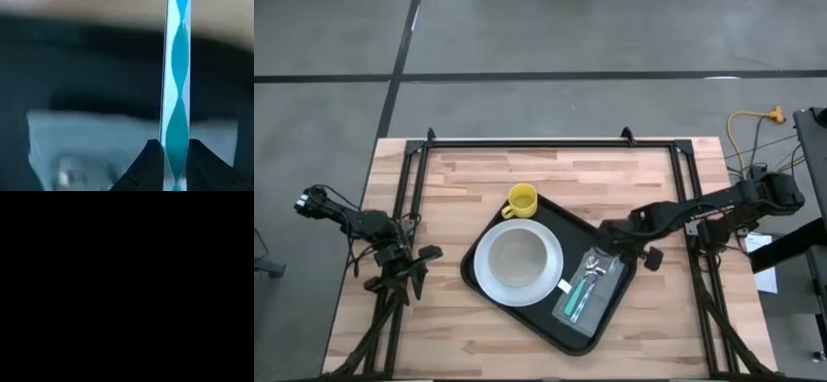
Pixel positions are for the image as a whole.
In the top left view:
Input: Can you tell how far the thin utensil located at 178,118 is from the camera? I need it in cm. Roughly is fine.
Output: Close to 9cm.
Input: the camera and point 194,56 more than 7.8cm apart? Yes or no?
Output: Yes.
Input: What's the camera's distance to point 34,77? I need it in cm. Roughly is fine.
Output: Approximately 15cm.
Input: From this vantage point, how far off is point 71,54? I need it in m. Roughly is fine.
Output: Depth: 0.14m.
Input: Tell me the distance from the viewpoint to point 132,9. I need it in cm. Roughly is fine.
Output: The camera is 13cm from point 132,9.
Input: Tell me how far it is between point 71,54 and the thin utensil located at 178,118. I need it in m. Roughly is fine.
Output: That's roughly 0.07m.
